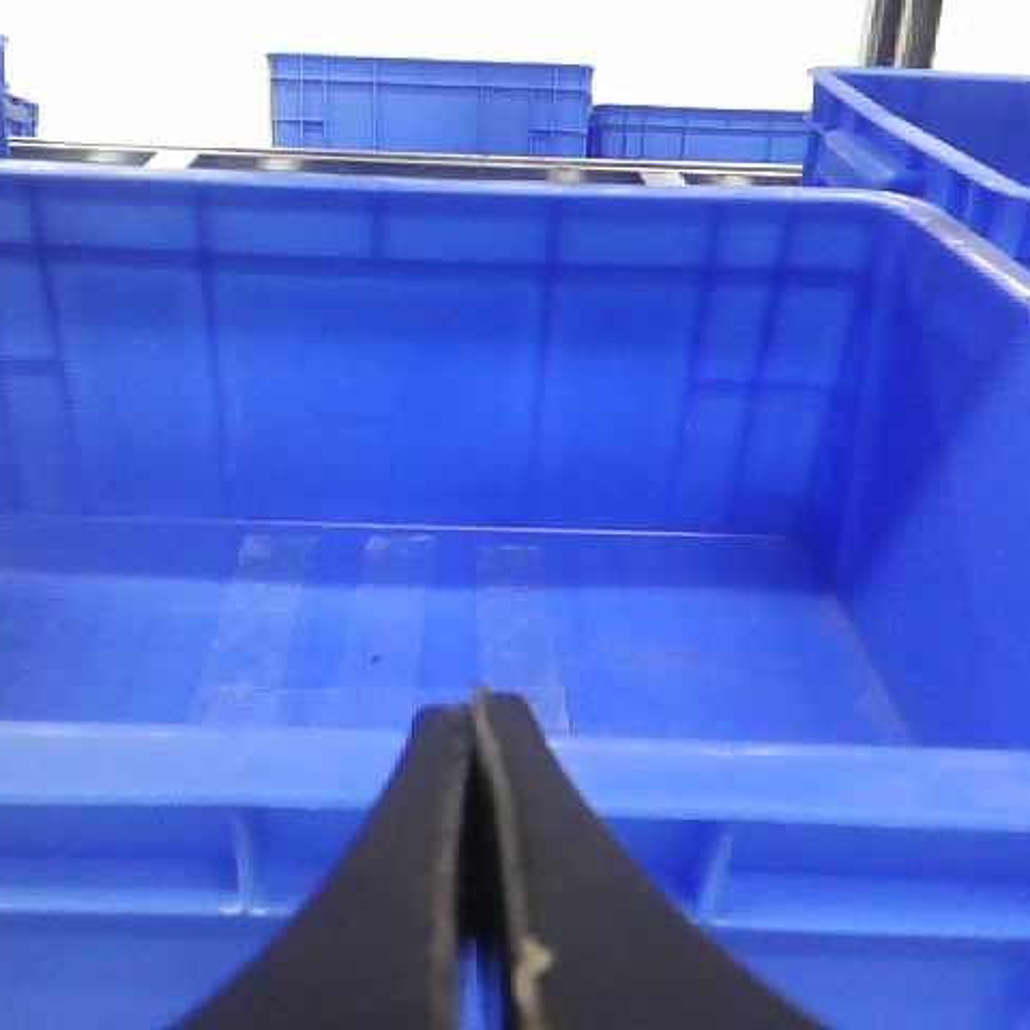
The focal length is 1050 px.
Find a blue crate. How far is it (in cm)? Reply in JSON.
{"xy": [333, 101], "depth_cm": 113.4}
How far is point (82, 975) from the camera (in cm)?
19.3
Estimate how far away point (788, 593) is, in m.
0.432
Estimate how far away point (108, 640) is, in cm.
39.4
